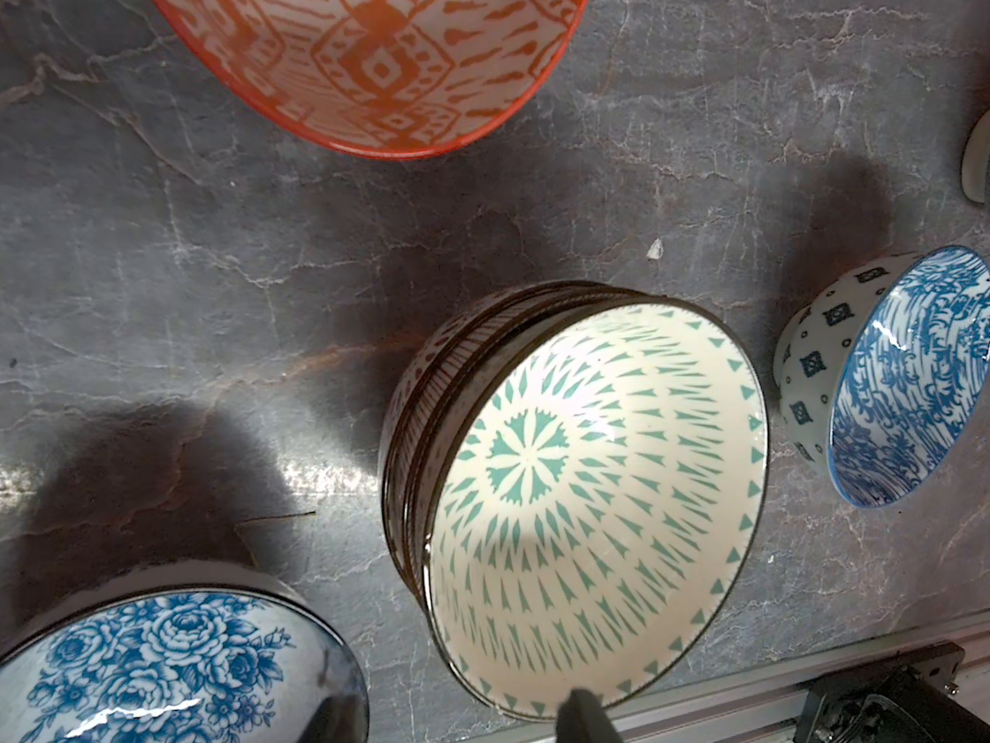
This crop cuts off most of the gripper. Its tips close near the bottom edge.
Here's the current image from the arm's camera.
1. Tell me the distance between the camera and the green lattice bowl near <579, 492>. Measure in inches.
8.6 in
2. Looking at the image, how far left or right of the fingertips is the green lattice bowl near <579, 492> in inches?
Right by 1.8 in
